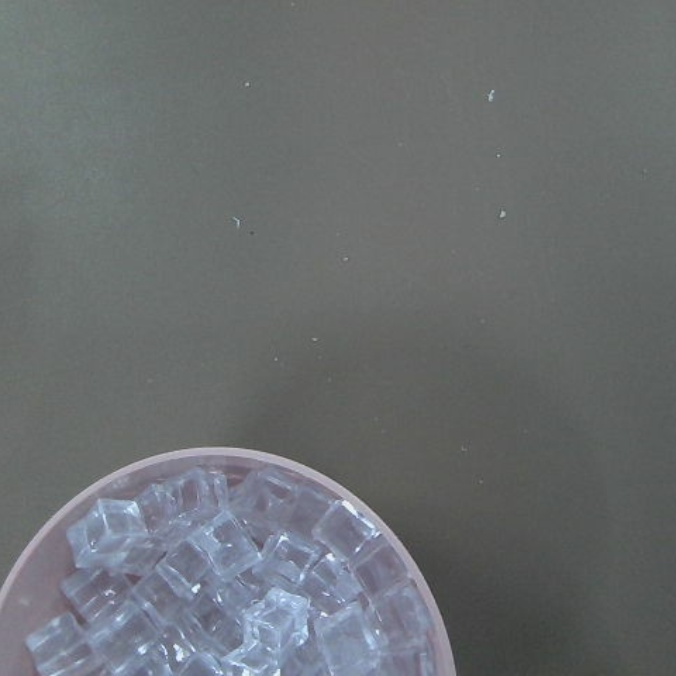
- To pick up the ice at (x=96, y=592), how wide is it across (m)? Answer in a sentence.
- To fit around the ice at (x=96, y=592), the fingers should spread 0.026 m.
